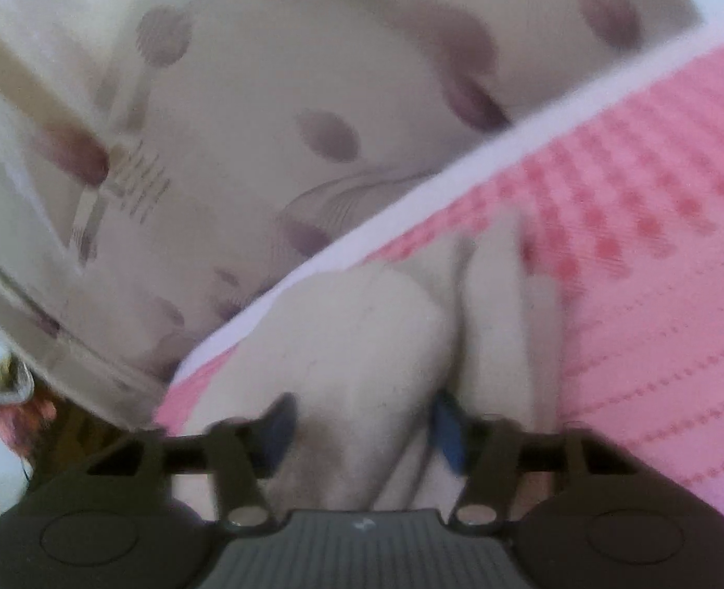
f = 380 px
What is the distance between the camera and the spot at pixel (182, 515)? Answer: Maybe 2.0 in.
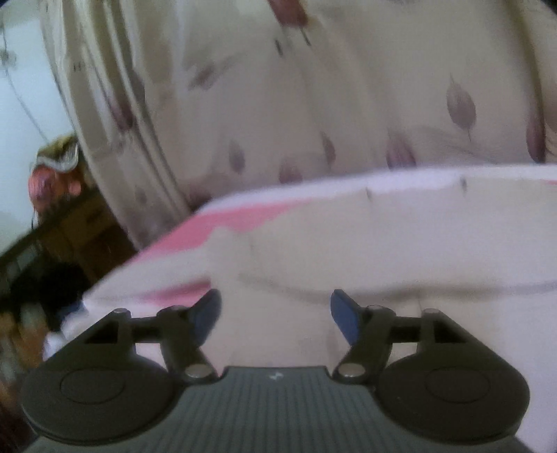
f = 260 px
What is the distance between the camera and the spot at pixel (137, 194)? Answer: Maybe 35.2 in.
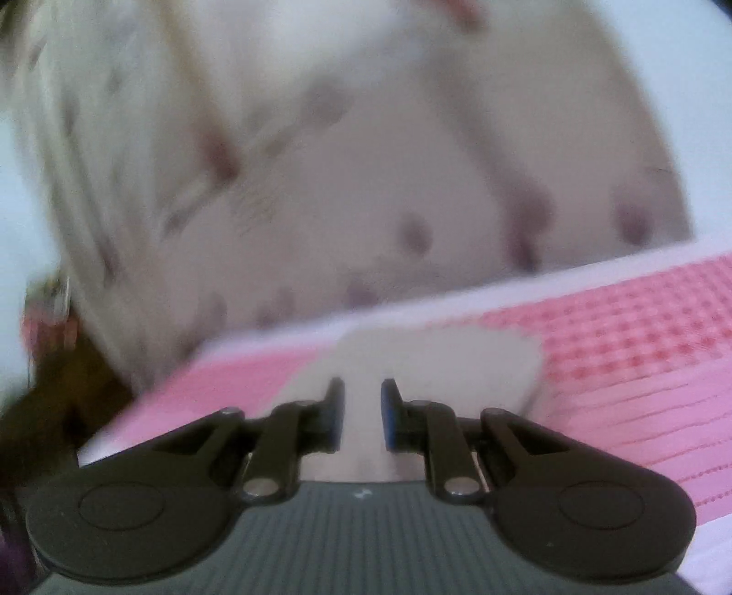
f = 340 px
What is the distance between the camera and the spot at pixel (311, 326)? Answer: Maybe 25.0 in.
